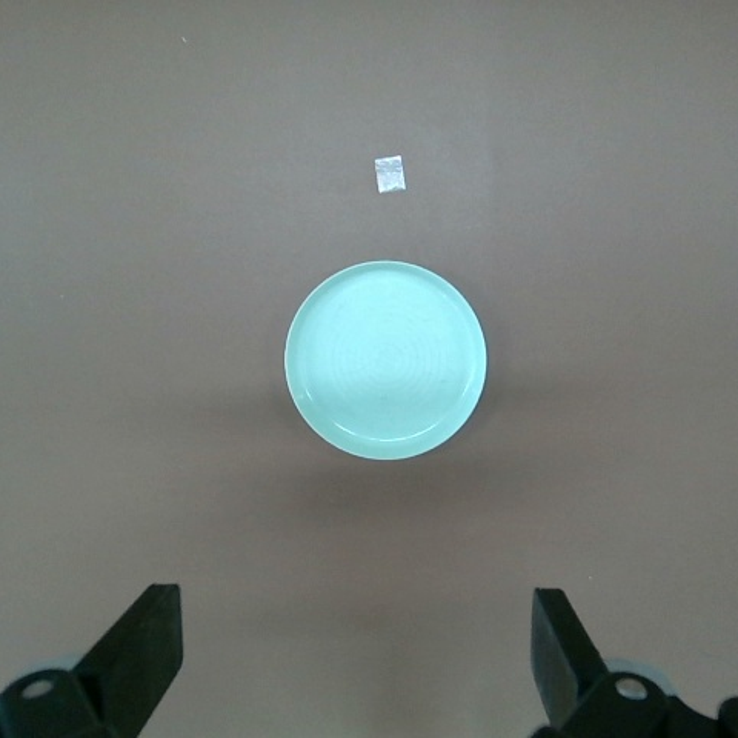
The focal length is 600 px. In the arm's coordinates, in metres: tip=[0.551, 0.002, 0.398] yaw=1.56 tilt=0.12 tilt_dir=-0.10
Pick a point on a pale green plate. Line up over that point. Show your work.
Pale green plate: pixel (386, 354)
Where the gripper would land: (390, 353)
Gap right in the image ≈ -0.004 m
Gap up in the image ≈ -0.001 m
Image right, in the arm's axes = (cos(yaw), sin(yaw)) = (cos(1.56), sin(1.56)) = (0.011, 1.000)
Image up, in the arm's axes = (-sin(yaw), cos(yaw)) = (-1.000, 0.011)
Move = gap right × image right + gap up × image up = -0.004 × (0.011, 1.000) + (-0.001) × (-1.000, 0.011) = (0.001, -0.004) m
Goal = tip + move = (0.551, 0.002) + (0.001, -0.004) = (0.552, -0.002) m
Length of the move = √(0.001² + (-0.004)²) = 0.004 m
Lined up already (within 0.02 m)? 0.004 < 0.02, so yes
